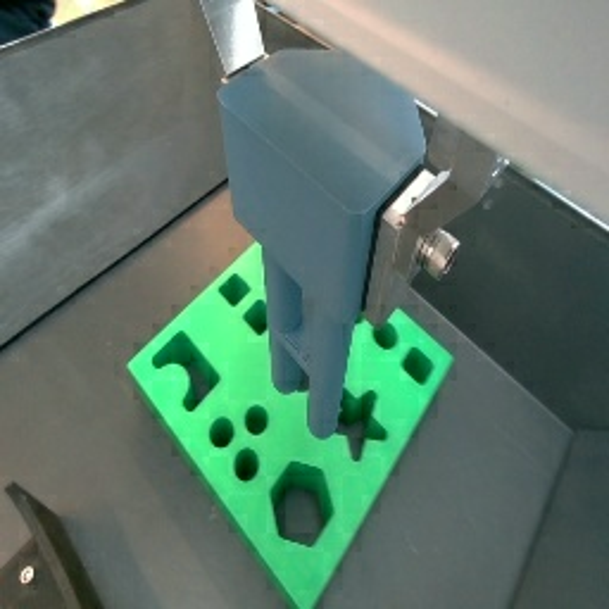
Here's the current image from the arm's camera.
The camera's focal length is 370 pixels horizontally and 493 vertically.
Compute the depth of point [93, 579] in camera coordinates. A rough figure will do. approximately 12 in
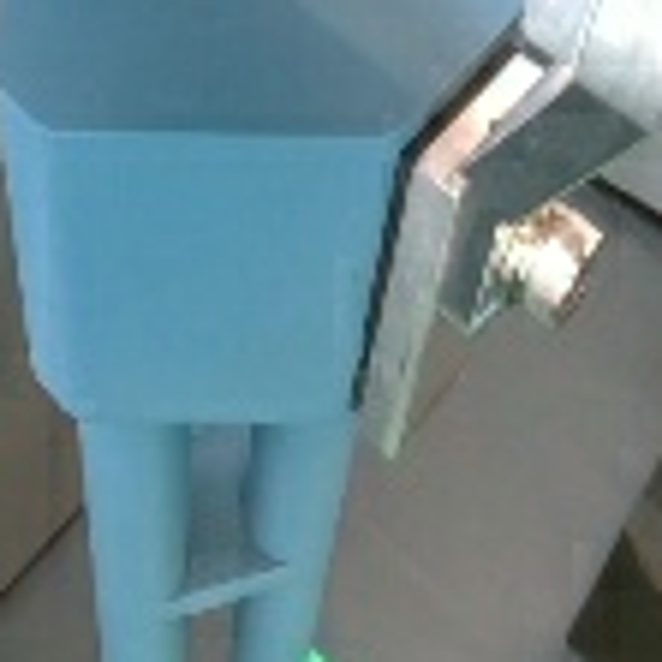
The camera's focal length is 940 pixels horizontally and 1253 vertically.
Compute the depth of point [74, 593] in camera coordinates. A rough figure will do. approximately 17 in
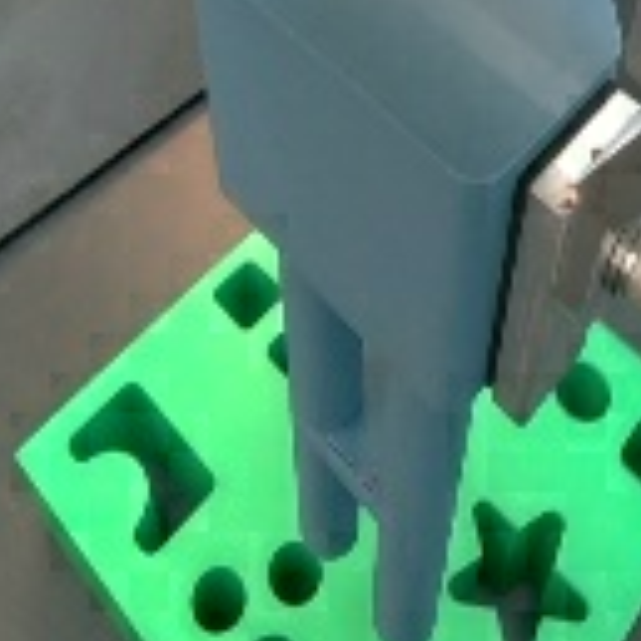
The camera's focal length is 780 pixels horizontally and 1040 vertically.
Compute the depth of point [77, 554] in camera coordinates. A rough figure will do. approximately 13 in
